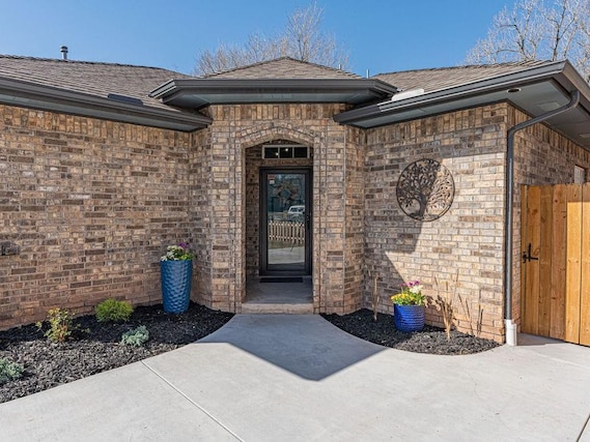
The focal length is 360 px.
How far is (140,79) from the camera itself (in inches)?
264

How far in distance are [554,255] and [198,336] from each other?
4630 mm

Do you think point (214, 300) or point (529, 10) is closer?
point (214, 300)

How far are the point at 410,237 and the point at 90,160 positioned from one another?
4760 millimetres

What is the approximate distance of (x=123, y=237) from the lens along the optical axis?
553 centimetres

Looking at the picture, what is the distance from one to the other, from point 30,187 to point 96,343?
2267 millimetres

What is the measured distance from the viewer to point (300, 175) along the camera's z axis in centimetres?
790

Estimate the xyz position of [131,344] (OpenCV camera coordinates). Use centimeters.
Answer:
(-191, 144, 417)

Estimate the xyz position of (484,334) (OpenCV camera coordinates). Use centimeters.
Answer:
(237, 142, 450)

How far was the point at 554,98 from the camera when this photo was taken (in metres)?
4.23

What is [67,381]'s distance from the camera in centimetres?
334

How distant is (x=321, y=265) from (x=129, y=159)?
3.40 meters

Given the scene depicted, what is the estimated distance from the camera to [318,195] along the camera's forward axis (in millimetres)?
5500

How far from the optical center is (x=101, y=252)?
5323 mm

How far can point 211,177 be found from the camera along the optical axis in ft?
18.3

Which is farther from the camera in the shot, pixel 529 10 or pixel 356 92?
pixel 529 10

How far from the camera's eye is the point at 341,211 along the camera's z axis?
550 centimetres

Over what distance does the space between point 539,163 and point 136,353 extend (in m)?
5.86

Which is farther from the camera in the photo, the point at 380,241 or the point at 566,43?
the point at 566,43

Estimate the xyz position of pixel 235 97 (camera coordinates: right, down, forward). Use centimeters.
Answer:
(-86, -179, 520)

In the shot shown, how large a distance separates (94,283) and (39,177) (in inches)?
64.9

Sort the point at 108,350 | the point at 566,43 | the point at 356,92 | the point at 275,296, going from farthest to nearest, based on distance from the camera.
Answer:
the point at 566,43 > the point at 275,296 > the point at 356,92 > the point at 108,350

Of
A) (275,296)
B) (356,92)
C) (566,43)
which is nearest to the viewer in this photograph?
(356,92)
